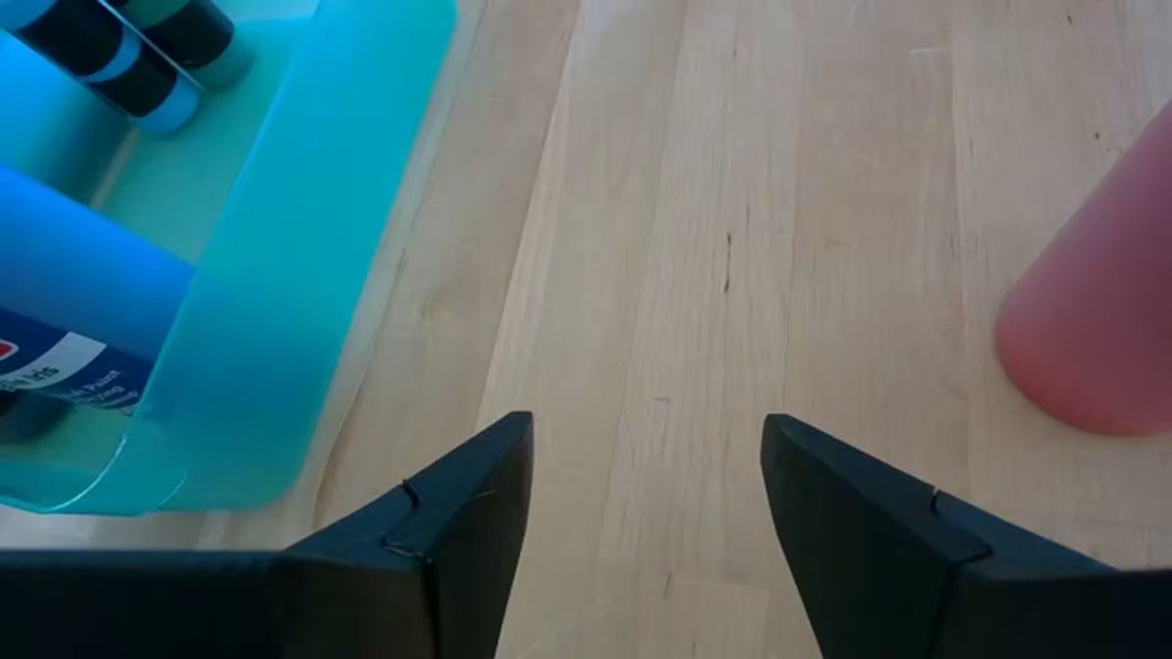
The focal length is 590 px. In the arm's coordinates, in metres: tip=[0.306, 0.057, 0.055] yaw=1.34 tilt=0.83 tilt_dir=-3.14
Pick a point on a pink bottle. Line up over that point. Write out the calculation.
Pink bottle: at (1099, 312)
Where the gripper would land: (685, 500)
Error right in the image ≈ 0.090 m
Error up in the image ≈ 0.025 m
Image right, in the arm's axes = (cos(yaw), sin(yaw)) = (cos(1.34), sin(1.34)) = (0.229, 0.973)
Image up, in the arm's axes = (-sin(yaw), cos(yaw)) = (-0.973, 0.229)
Move = error right * image right + error up * image up = 0.090 * (0.229, 0.973) + 0.025 * (-0.973, 0.229) = (-0.004, 0.093) m
New position = tip + move = (0.306, 0.057) + (-0.004, 0.093) = (0.302, 0.150) m
Distance to move = sqrt((-0.004)^2 + 0.093^2) = 0.093 m
Lined up already (within 0.02 m)? 0.093 >= 0.02, so no
